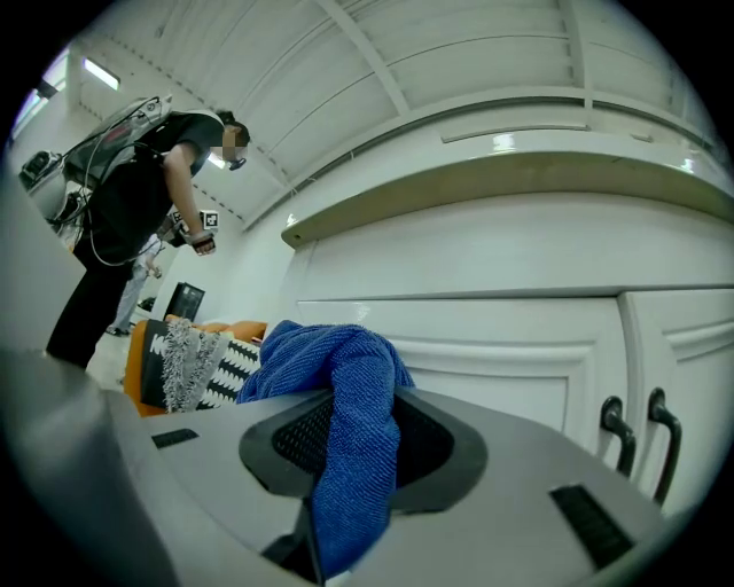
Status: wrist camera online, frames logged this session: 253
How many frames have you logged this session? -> 253 frames
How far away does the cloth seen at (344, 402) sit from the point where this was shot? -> Maybe 76 millimetres.
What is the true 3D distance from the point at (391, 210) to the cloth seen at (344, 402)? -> Roughly 164 millimetres in a straight line.
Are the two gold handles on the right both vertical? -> The two handles on the right are black, not gold.
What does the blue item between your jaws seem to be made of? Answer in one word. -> Fabric
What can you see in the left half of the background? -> A person in dark clothes, an orange seat, patterned cushions
